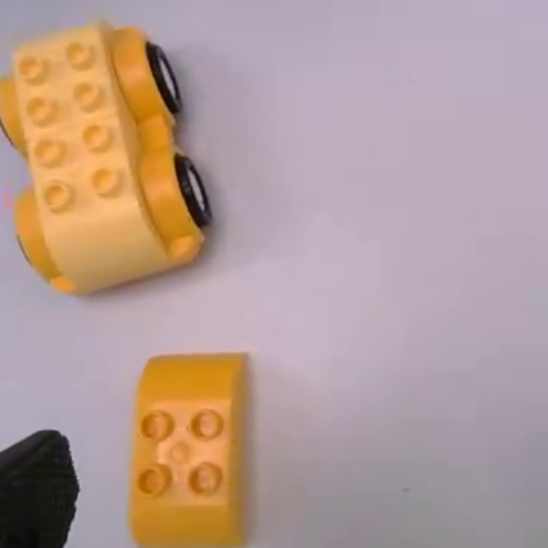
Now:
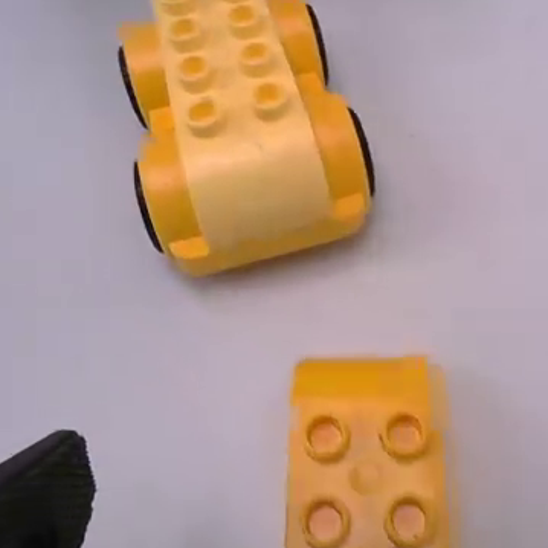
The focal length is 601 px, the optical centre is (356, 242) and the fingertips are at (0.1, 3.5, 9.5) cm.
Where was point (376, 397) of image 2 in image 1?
[189, 398]
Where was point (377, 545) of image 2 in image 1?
[185, 495]
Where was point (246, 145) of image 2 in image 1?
[88, 220]
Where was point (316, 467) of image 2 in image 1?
[150, 445]
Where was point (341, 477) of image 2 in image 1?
[165, 451]
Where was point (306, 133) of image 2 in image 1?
[134, 207]
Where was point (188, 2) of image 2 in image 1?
[41, 75]
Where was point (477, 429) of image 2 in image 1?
[278, 399]
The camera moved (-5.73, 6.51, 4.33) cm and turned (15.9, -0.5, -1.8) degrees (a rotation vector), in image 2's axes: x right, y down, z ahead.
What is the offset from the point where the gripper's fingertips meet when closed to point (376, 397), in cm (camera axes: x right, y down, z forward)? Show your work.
Same point in image 1: (189, 398)
Lens distortion: small
Corrected for the turn = (189, 398) rotated by (-15.9, 0.5, 1.8) degrees = (167, 588)
Shift in x = 167 − 376 = -209 px
Pixels from centre = 167 − 356 = -189 px
Depth = (focal length × move right − pixels from centre × move ahead) ÷ shift = (601 × (-5.73) − (-189) × 4.33) ÷ (-209) = (-3443.73 − (-818.37)) ÷ (-209) = -2625.36 ÷ (-209) = 12.6 cm
Right of the camera = (x − centre x) × depth ÷ focal length = (376 − 356) × 12.6 ÷ 601 = 0.4 cm
Down from the camera = (y − centre y) × depth ÷ focal length = (397 − 242) × 12.6 ÷ 601 = 3.2 cm
Offset = (right, down, depth) − fingertips = (0.4, 3.2, 12.6) − (0.1, 3.5, 9.5) = (0.3, -0.3, 3.1) cm
If I closed now, would that point be between the fingertips? no
